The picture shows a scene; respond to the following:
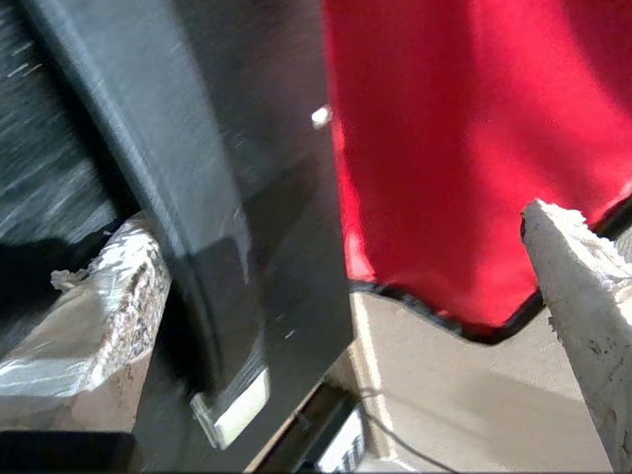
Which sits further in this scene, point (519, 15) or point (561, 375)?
point (561, 375)

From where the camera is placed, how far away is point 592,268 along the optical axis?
0.092m

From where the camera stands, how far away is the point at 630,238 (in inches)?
8.99

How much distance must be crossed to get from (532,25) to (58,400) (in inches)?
7.89

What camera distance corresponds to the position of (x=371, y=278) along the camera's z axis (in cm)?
37.4

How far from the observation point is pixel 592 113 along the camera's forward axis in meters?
0.189

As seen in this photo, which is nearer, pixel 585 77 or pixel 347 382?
pixel 585 77

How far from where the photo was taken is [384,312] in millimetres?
427

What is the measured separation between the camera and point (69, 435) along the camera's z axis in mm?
62

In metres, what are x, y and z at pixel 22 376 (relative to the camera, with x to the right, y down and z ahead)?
(-0.045, 0.021, 0.068)

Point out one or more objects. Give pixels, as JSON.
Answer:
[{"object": "black case", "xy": [228, 220]}]

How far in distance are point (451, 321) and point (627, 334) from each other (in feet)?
0.912

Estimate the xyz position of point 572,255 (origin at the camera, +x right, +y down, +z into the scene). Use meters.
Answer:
(0.055, 0.004, 0.098)

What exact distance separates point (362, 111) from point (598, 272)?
18.7 centimetres

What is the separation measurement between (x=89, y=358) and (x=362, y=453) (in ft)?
2.040

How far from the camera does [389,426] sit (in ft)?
2.081

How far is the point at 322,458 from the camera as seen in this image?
50.9 cm

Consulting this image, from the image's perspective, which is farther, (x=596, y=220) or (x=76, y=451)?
(x=596, y=220)
